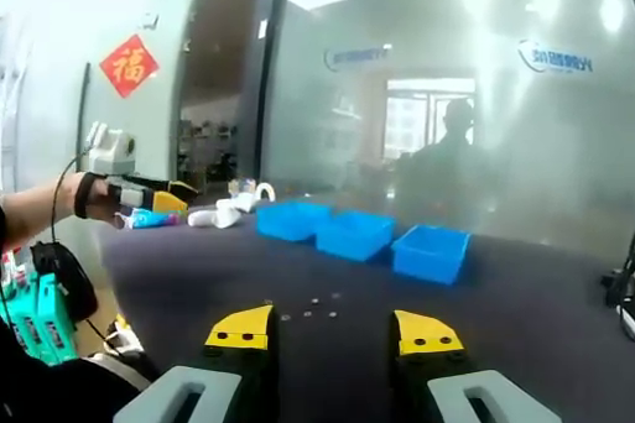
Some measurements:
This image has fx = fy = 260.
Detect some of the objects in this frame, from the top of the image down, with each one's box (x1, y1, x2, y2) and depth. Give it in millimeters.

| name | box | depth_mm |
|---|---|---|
| blue plastic bin | [256, 202, 332, 241] | 541 |
| blue tube | [131, 209, 178, 229] | 502 |
| blue plastic bin | [317, 212, 395, 261] | 469 |
| blue plastic bin | [392, 225, 470, 284] | 507 |

